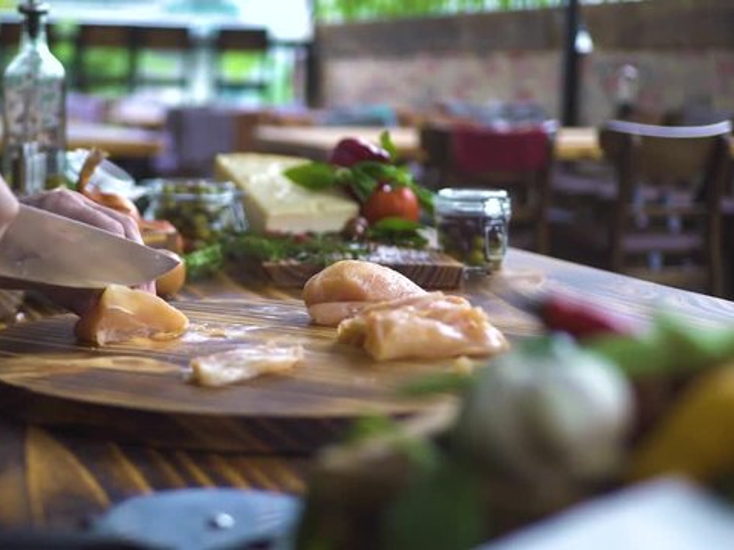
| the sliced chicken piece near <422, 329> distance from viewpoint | 142 cm. |
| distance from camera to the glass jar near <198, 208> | 211 cm. |
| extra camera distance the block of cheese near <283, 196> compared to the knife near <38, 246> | 73 cm. |
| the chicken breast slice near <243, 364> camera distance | 137 cm. |
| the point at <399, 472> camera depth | 100 cm. |
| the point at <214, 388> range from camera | 135 cm. |
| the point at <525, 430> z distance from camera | 96 cm. |
